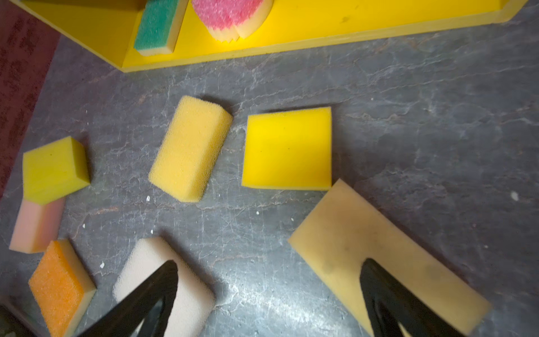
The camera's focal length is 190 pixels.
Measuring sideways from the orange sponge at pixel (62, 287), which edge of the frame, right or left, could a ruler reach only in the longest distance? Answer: right
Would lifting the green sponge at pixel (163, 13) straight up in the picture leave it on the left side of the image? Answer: yes
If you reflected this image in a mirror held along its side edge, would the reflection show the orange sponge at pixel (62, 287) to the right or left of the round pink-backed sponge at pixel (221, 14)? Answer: right
